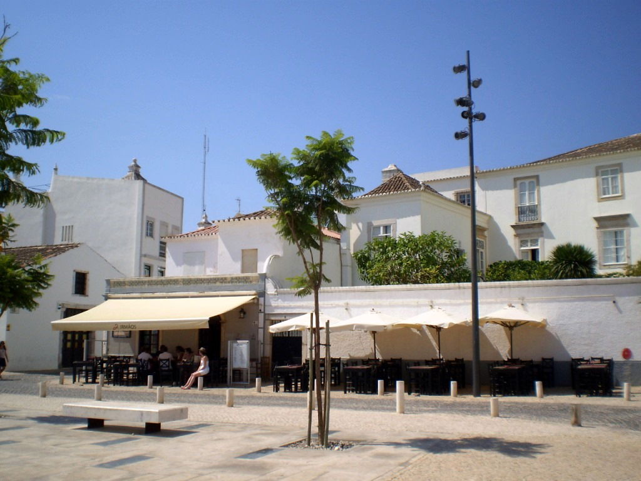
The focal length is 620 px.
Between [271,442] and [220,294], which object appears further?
[220,294]

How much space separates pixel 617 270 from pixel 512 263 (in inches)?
184

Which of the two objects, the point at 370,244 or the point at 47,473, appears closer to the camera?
the point at 47,473

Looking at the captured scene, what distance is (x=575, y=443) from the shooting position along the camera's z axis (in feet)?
32.6

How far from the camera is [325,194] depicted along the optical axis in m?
11.1

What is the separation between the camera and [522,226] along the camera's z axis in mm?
32156

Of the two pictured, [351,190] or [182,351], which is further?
[182,351]

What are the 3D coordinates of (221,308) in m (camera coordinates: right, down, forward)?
(-3.55, 2.43, 22.33)

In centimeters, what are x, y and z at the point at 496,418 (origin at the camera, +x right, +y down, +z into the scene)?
(366, 370, 1302)

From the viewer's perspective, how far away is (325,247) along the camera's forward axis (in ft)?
91.0

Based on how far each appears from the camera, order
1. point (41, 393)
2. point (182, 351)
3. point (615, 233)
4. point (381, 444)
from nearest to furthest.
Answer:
point (381, 444), point (41, 393), point (182, 351), point (615, 233)

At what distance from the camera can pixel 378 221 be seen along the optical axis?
28.5m

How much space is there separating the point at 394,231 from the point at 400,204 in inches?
48.3

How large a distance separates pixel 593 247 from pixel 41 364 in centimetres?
2753

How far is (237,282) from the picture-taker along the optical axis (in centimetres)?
2433

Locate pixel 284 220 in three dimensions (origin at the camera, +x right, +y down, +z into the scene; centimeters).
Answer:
(-64, -36, 1117)

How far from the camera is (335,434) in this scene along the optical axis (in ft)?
36.9

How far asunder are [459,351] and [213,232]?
13503 millimetres

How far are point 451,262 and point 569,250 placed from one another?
16.3ft

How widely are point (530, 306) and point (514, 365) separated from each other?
235 cm

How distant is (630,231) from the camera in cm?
2916

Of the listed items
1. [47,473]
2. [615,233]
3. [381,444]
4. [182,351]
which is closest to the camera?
[47,473]

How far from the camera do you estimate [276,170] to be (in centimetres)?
1093
